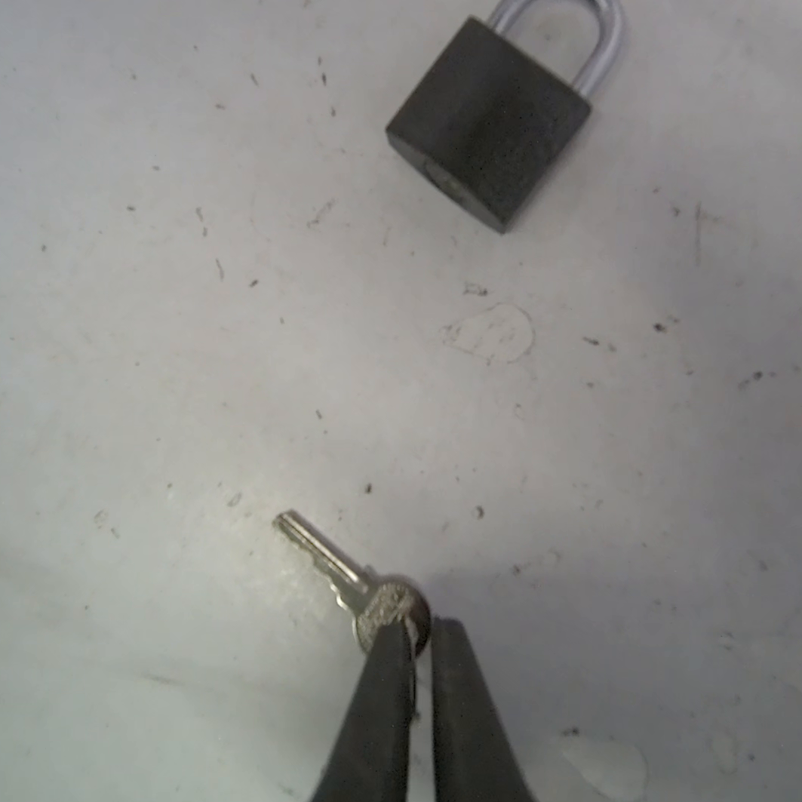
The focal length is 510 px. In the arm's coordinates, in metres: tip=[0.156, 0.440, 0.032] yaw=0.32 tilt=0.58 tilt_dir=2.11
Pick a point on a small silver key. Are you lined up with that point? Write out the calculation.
Small silver key: at (385, 600)
Where the gripper would land: (417, 622)
Gap right in the picture ≈ -0.006 m
Gap up in the picture ≈ 0.004 m
Picture right, in the arm's axes = (cos(yaw), sin(yaw)) = (cos(0.32), sin(0.32)) = (0.949, 0.315)
Picture up, in the arm's axes = (-sin(yaw), cos(yaw)) = (-0.315, 0.949)
Move = gap right · picture right + gap up · picture up = -0.006 · (0.949, 0.315) + 0.004 · (-0.315, 0.949) = (-0.007, 0.002) m
Goal = tip + move = (0.156, 0.440) + (-0.007, 0.002) = (0.149, 0.442) m
Length of the move = √((-0.007)² + 0.002²) = 0.007 m
Lined up (within 0.02 m)? 0.007 < 0.02, so yes
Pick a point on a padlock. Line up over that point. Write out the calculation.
Padlock: at (486, 122)
Where the gripper would land: (417, 622)
Gap right in the picture ≈ 0.016 m
Gap up in the picture ≈ 0.094 m
Picture right, in the arm's axes = (cos(yaw), sin(yaw)) = (cos(0.32), sin(0.32)) = (0.949, 0.315)
Picture up, in the arm's axes = (-sin(yaw), cos(yaw)) = (-0.315, 0.949)
Move = gap right · picture right + gap up · picture up = 0.016 · (0.949, 0.315) + 0.094 · (-0.315, 0.949) = (-0.014, 0.094) m
Goal = tip + move = (0.156, 0.440) + (-0.014, 0.094) = (0.142, 0.534) m
Length of the move = √((-0.014)² + 0.094²) = 0.095 m
Lined up before moving (within 0.02 m)? 0.095 ≥ 0.02, so no
